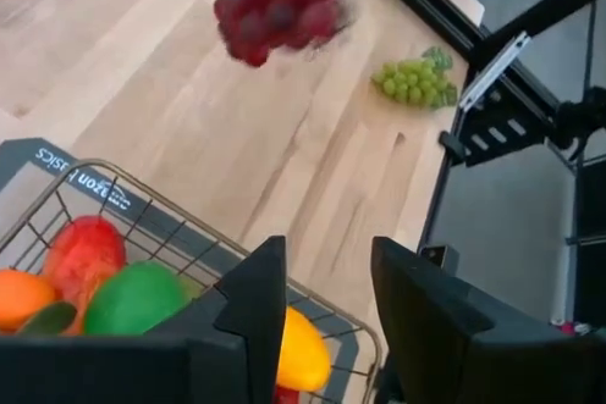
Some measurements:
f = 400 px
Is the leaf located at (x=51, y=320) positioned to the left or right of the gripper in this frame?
left

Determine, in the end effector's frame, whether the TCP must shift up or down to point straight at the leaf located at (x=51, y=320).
down

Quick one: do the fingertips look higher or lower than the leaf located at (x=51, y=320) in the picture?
higher

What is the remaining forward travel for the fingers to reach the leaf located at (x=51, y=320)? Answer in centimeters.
roughly 9.5 centimeters

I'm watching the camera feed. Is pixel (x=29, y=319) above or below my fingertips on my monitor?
below

